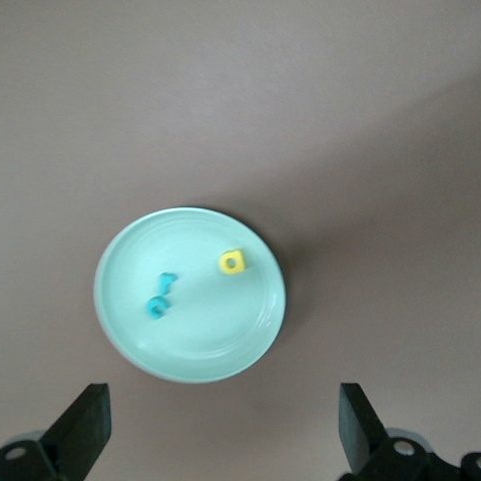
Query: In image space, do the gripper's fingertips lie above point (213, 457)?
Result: Yes.
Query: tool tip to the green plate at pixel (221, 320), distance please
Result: Close to 26.9 cm.
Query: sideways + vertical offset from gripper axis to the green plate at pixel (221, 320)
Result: Move the gripper 2.2 cm left and 4.4 cm down.
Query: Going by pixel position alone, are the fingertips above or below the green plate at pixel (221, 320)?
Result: The fingertips appear below the green plate at pixel (221, 320) in the shot.
